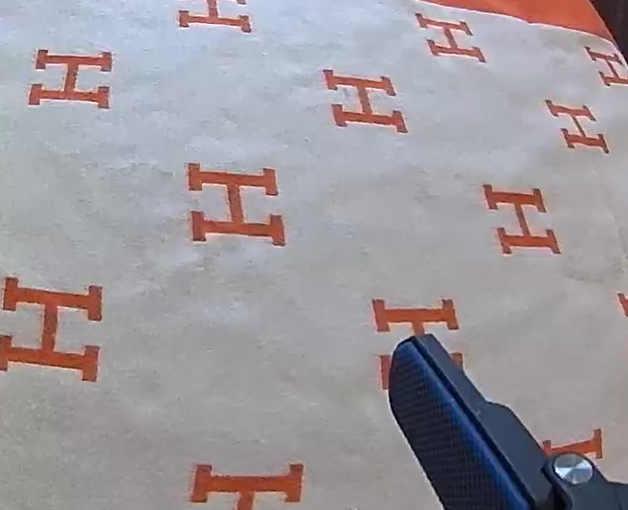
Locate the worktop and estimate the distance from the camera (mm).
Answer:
[234,251], 284 mm

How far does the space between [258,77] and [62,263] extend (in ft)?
0.53

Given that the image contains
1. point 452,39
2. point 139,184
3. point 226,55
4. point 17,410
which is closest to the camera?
point 17,410

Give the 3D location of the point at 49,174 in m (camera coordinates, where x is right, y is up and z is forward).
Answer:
(-0.132, 0.040, 0.273)

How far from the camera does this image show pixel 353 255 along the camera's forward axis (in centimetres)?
30.1

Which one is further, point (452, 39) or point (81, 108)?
point (452, 39)

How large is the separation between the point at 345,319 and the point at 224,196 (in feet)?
0.28

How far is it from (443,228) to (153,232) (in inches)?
6.21

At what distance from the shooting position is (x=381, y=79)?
1.197ft

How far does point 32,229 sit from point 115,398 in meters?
0.09

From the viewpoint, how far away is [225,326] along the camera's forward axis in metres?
0.27

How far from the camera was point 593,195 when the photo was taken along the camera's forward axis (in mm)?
373

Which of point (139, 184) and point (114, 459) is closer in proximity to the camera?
point (114, 459)

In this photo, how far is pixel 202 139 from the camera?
1.010 ft

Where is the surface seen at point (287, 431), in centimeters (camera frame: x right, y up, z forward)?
(-0.8, -7.7, 25.2)

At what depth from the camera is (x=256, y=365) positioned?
0.859ft

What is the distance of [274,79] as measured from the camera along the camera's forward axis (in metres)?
0.34

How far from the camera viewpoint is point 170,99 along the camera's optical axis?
1.032 ft
